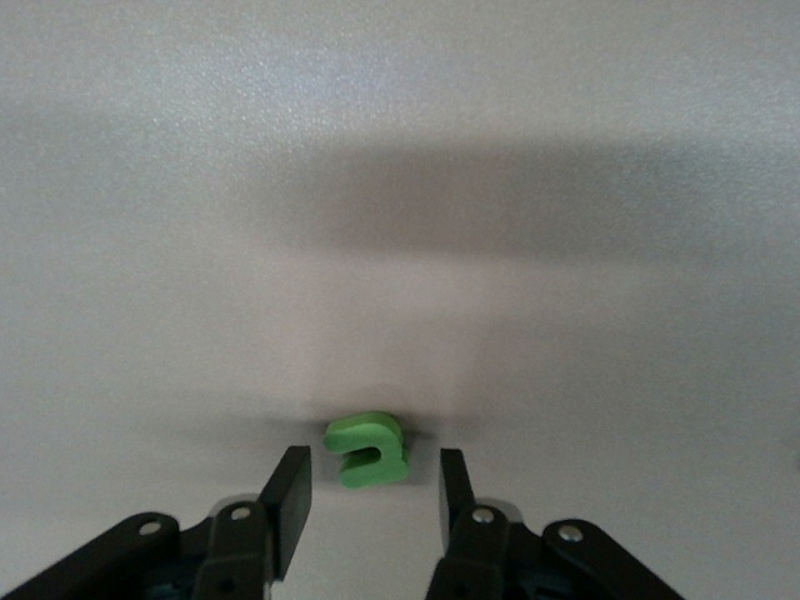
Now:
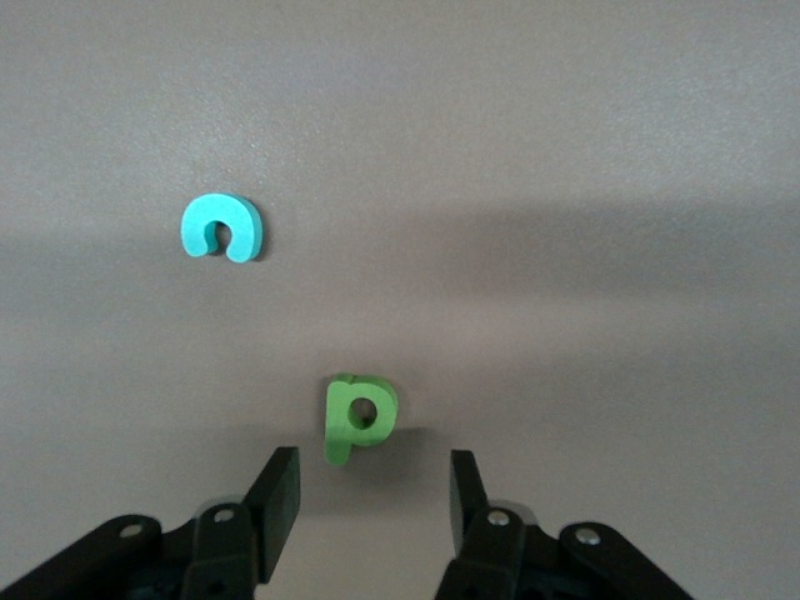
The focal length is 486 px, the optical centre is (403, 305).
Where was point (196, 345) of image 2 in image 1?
[772, 553]
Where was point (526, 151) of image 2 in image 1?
out of view
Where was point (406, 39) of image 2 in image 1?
out of view
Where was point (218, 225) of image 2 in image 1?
out of view
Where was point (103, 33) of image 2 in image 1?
out of view
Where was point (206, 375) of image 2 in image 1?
[769, 579]
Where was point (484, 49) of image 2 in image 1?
out of view
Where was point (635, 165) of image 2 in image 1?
out of view
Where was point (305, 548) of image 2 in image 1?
out of view
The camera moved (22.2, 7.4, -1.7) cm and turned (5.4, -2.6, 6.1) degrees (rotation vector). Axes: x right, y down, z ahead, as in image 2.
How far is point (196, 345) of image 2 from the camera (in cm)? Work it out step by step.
In image 1: (772, 553)
Lens distortion: small
With the camera's turn undone = (772, 553) rotated by (-5.4, 2.6, -6.1) degrees = (858, 578)
Parallax in x = 858 − 196 = 662 px
Pixels from centre = 858 − 403 = 455 px
Depth = (focal length × move right − pixels from centre × move ahead) / parallax = (486 × 22.2 − 455 × (-1.7)) / 662 = (10789.2 − (-773.5)) / 662 = 11562.7 / 662 = 17.5 cm
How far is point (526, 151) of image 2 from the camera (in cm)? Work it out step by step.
In image 1: out of view, so can't triangulate
Depth by eye ≈ 15.4 cm
